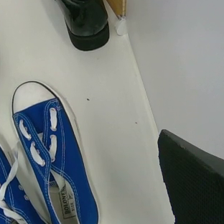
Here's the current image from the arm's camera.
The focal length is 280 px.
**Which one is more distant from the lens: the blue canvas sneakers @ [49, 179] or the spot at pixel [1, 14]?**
The spot at pixel [1, 14]

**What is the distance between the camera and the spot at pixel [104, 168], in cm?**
Approximately 42.5 cm

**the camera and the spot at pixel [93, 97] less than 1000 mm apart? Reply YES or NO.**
YES

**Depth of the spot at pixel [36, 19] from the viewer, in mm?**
Approximately 542 mm

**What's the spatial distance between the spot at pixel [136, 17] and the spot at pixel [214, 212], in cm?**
Approximately 36.6 cm

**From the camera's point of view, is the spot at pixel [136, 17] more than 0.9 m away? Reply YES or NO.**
NO

